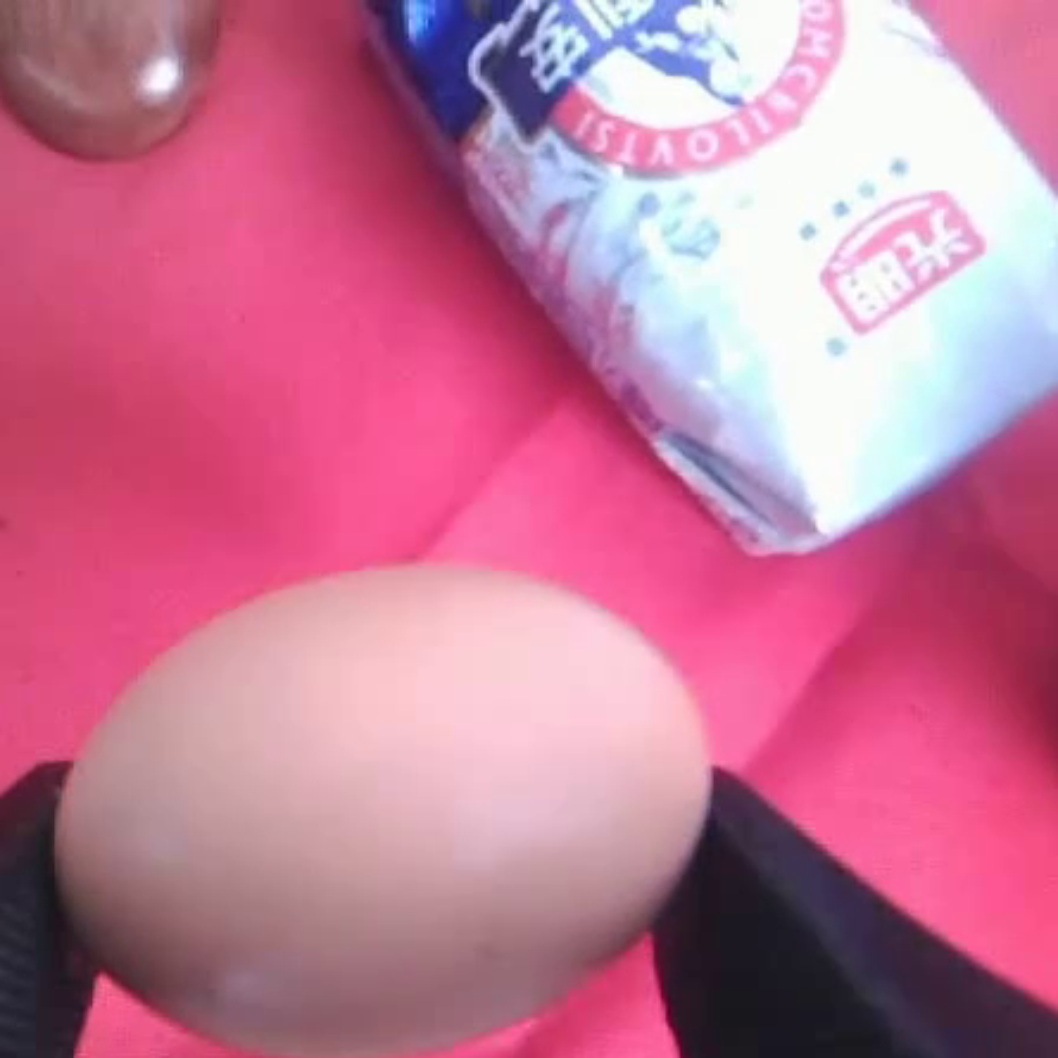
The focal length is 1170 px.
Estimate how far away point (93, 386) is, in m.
0.18
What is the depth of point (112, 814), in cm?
9.3
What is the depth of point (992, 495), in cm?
16.6
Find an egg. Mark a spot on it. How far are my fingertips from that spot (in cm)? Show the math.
Where the fingertips would meet: pixel (367, 834), depth ≈ 12.0 cm
Egg: pixel (402, 797), depth ≈ 8.8 cm
Forward = object depth - fingertip depth = 8.8 - 12.0 = -3.2 cm
Right of the fingertips ≈ 0.3 cm
Down from the fingertips ≈ -1.1 cm
Straight-line distance = sqrt(forward^2 + right^2 + down^2) = sqrt((-3.2)^2 + 0.3^2 + (-1.1)^2) = 3.4 cm
